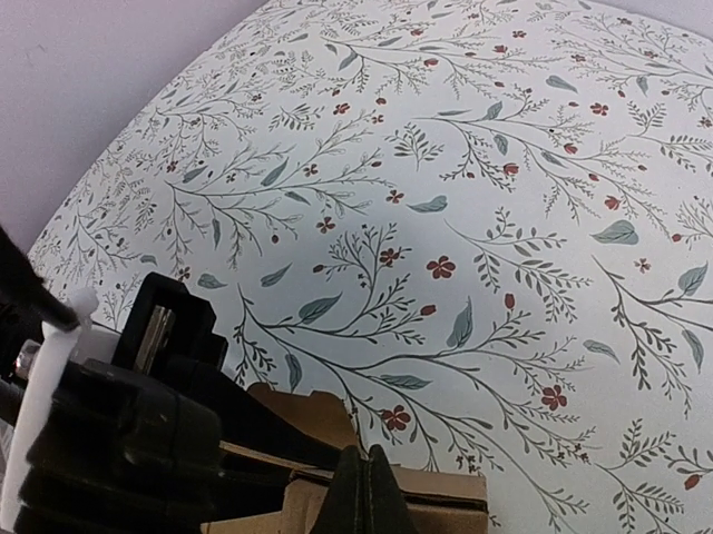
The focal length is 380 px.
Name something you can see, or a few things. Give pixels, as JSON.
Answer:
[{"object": "cardboard", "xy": [446, 495]}]

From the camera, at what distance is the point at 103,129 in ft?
1.698

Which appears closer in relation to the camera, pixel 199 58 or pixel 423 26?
pixel 423 26

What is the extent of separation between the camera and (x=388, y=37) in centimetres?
39.1

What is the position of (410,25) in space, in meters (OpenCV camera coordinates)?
(0.064, -0.291, 0.395)

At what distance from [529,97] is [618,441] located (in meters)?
0.271

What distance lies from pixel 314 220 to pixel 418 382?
144 millimetres

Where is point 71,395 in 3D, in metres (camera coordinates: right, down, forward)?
(-0.042, 0.019, 0.043)

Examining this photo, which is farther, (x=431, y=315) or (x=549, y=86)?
(x=549, y=86)

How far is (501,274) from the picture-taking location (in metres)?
0.221

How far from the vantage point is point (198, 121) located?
1.401 ft

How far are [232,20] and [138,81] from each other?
226mm

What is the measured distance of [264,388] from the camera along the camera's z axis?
9.15 inches

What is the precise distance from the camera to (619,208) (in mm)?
213

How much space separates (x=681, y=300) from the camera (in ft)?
0.567

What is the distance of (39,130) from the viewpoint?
1.411ft

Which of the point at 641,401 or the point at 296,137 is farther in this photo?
the point at 296,137

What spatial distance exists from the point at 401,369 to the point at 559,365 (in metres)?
0.091
